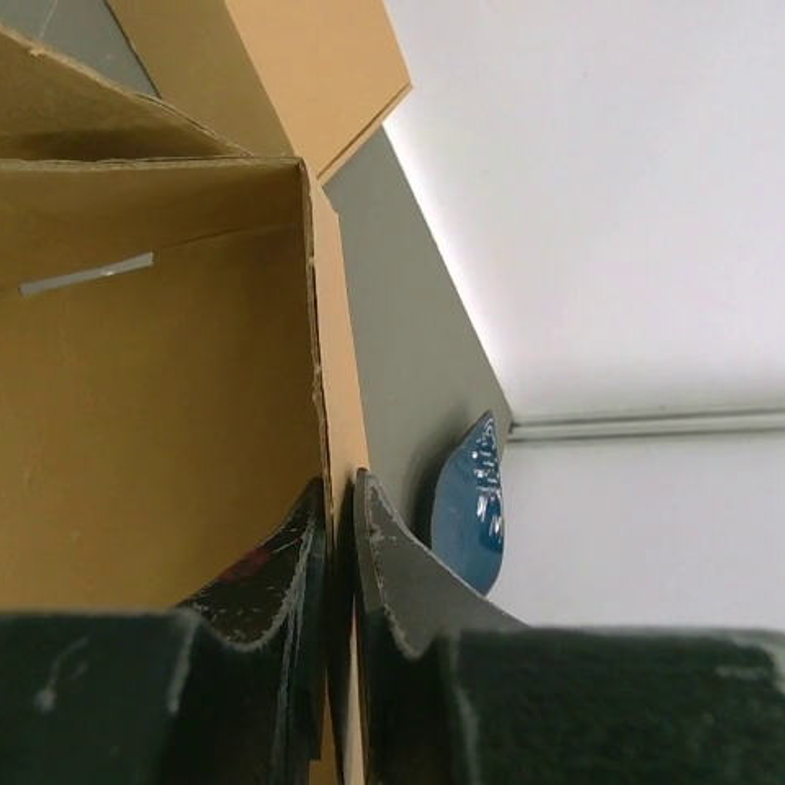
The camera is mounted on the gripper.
1. What is the distance that the fingertips are from the box @ [301, 77]? (in cm)
29.2 centimetres
